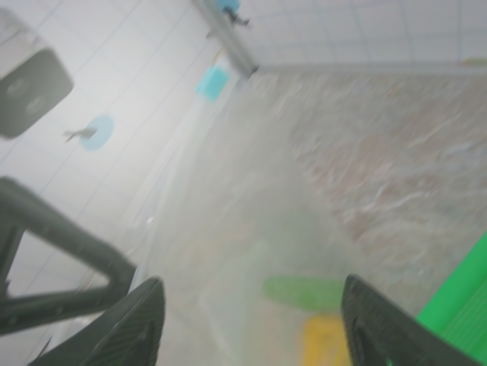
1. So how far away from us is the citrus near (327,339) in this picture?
35.5 cm
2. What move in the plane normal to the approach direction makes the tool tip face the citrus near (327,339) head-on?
9.3 cm right; 25.1 cm down
